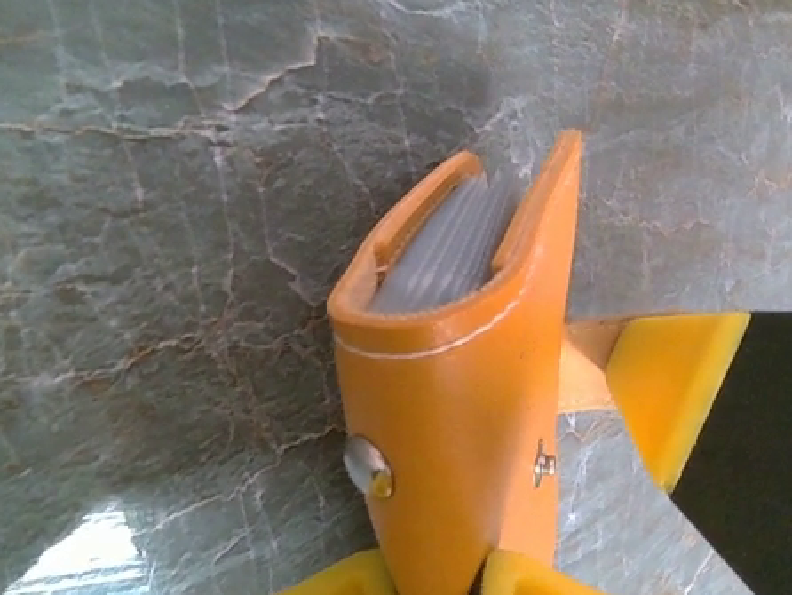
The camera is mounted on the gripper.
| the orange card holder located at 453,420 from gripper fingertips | 3.5 cm |
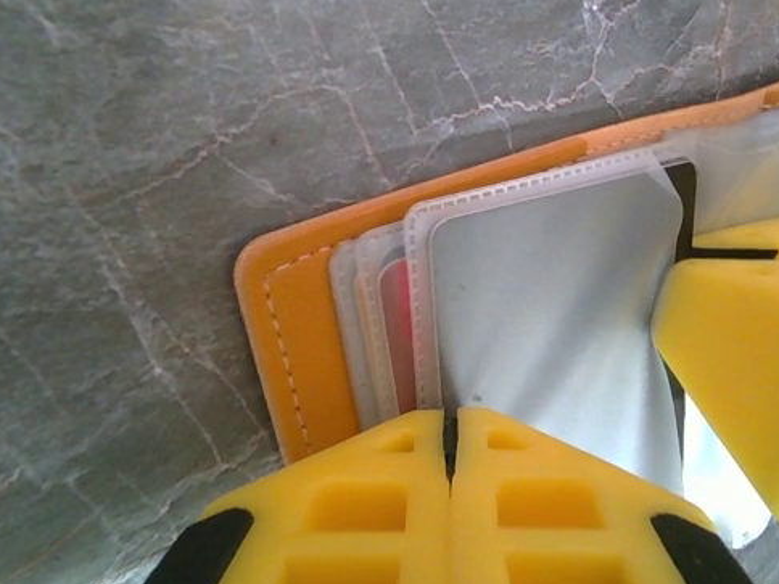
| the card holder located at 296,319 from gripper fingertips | 3.0 cm |
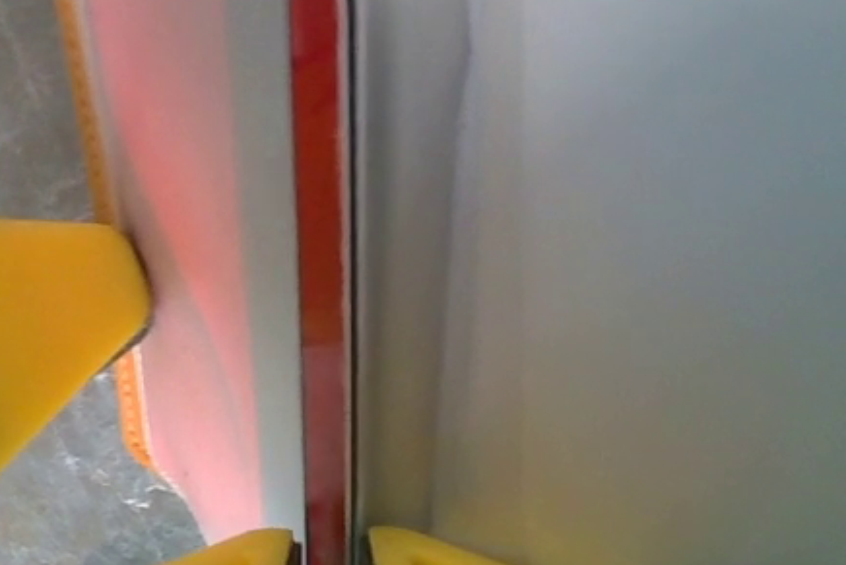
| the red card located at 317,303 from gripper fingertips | 3.5 cm |
